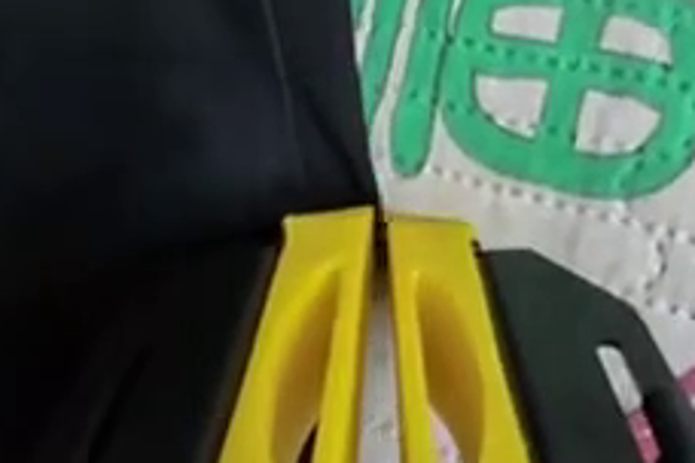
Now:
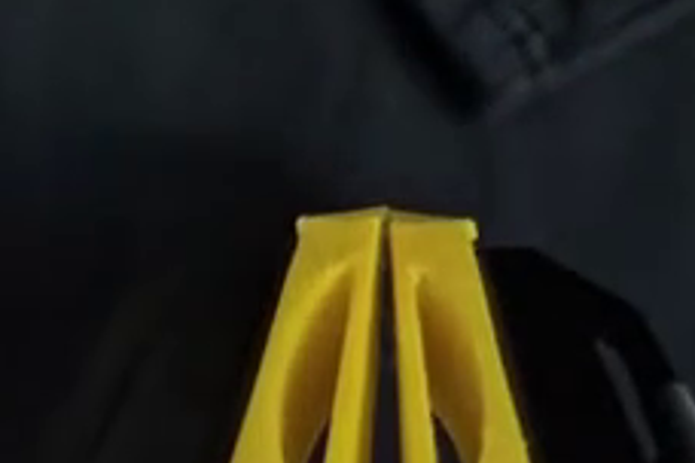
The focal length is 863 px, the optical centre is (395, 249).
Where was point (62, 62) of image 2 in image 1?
out of view
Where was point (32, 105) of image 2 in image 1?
out of view
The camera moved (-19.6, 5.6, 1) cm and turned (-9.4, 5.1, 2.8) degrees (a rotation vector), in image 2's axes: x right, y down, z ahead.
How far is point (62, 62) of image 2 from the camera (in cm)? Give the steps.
In image 1: out of view, so can't triangulate
Estimated depth ~ 25.4 cm
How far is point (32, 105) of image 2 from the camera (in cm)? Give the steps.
In image 1: out of view, so can't triangulate
Estimated depth ~ 26.1 cm
